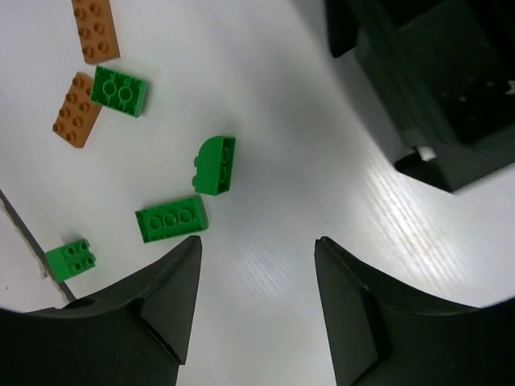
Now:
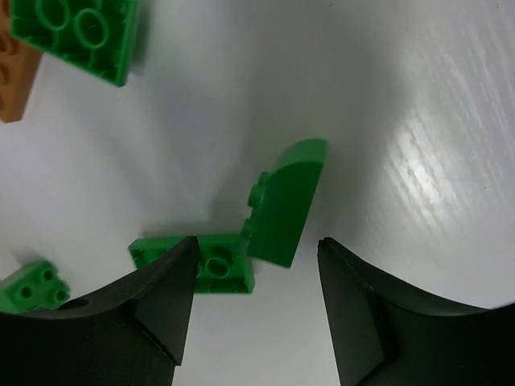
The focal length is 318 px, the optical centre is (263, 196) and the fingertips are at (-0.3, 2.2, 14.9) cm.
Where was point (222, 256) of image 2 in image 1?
[187, 208]
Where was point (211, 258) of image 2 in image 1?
[181, 211]
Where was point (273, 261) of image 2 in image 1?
[208, 193]
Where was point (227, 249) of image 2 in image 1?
[189, 204]
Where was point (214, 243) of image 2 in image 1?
[182, 200]
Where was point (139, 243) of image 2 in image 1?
[140, 209]
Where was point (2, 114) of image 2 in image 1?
[75, 143]
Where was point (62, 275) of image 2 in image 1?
[91, 249]
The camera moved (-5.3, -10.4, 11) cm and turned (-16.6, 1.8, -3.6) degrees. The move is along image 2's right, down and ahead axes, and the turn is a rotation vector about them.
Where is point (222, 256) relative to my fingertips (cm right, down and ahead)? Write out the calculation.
Match in image 1: (187, 208)
Lens distortion: small
Corrected for the turn = (187, 208) rotated by (16.6, -1.8, 3.6) degrees = (176, 108)
Shift in y = 108 − 256 = -148 px
Pixels from centre = 108 − 196 = -88 px
Depth = (focal length × move down − pixels from centre × move ahead) ÷ shift = (318 × (-10.4) − (-88) × 11) ÷ (-148) = (-3307.2 − (-968)) ÷ (-148) = -2339.2 ÷ (-148) = 15.8 cm
Right of the camera = (x − centre x) × depth ÷ focal length = (222 − 263) × 15.8 ÷ 318 = -2.0 cm
Down from the camera = (y − centre y) × depth ÷ focal length = (256 − 196) × 15.8 ÷ 318 = 3.0 cm
Offset = (right, down, depth) − fingertips = (-2.0, 3.0, 15.8) − (-0.3, 2.2, 14.9) = (-1.7, 0.8, 0.9) cm
Between the fingers? maybe
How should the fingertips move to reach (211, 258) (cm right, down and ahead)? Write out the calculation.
Match in image 1: (181, 211)
Lens distortion: small
Corrected for the turn = (181, 211) rotated by (16.6, -1.8, 3.6) degrees = (170, 111)
Shift in y = 111 − 258 = -147 px
Pixels from centre = 111 − 196 = -85 px
Depth = (focal length × move down − pixels from centre × move ahead) ÷ shift = (318 × (-10.4) − (-85) × 11) ÷ (-147) = (-3307.2 − (-935)) ÷ (-147) = -2372.2 ÷ (-147) = 16.1 cm
Right of the camera = (x − centre x) × depth ÷ focal length = (211 − 263) × 16.1 ÷ 318 = -2.6 cm
Down from the camera = (y − centre y) × depth ÷ focal length = (258 − 196) × 16.1 ÷ 318 = 3.1 cm
Offset = (right, down, depth) − fingertips = (-2.6, 3.1, 16.1) − (-0.3, 2.2, 14.9) = (-2.3, 0.9, 1.2) cm
Between the fingers? maybe
